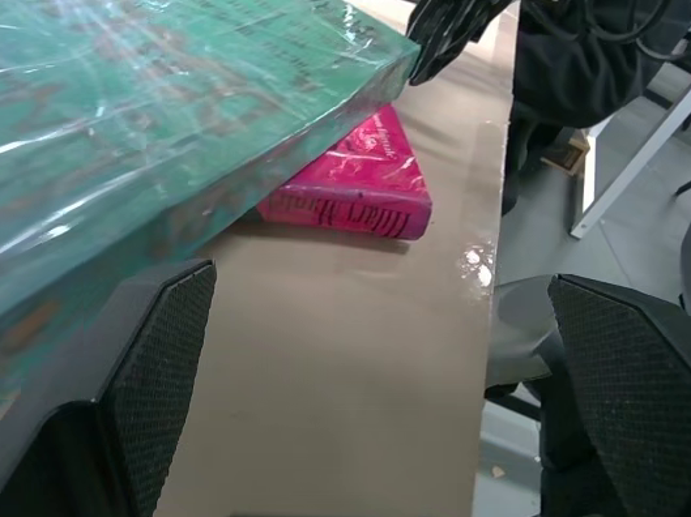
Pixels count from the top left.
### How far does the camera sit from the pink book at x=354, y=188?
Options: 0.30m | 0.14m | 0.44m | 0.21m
0.21m

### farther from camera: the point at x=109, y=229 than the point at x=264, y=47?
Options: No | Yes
No

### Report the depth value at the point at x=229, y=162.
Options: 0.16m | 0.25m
0.16m

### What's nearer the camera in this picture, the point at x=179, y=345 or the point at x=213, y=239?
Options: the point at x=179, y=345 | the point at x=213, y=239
the point at x=179, y=345

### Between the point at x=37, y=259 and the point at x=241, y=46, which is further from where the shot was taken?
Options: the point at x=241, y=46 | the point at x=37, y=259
the point at x=241, y=46

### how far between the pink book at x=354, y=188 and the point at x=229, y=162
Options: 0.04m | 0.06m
0.06m

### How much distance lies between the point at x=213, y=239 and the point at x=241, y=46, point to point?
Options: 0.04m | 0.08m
0.08m

